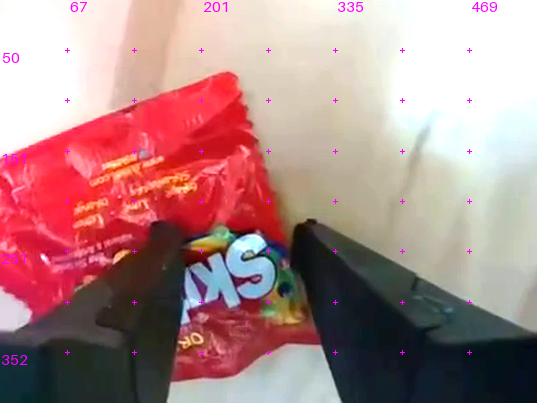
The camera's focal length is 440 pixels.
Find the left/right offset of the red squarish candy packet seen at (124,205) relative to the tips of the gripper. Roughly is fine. Left by 1 in
